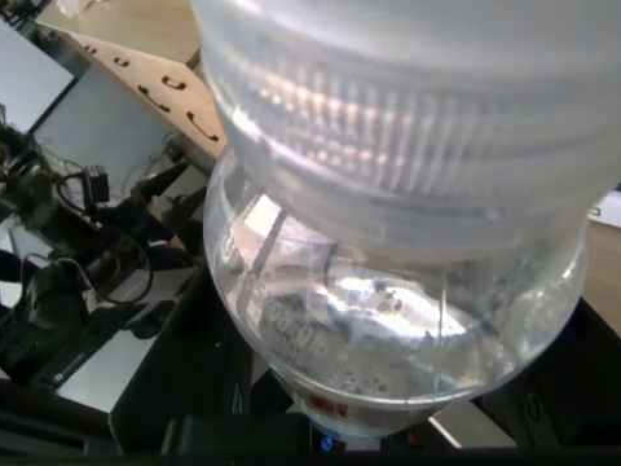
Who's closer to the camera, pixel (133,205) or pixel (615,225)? pixel (615,225)
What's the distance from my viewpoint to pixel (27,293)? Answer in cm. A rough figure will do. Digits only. 62
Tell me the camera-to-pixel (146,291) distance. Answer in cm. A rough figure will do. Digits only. 64
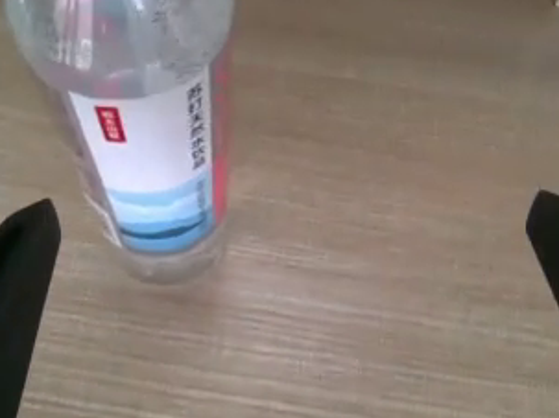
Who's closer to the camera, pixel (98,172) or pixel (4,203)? pixel (98,172)
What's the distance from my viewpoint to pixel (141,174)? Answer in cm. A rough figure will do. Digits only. 18
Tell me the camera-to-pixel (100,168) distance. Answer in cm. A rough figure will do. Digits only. 18
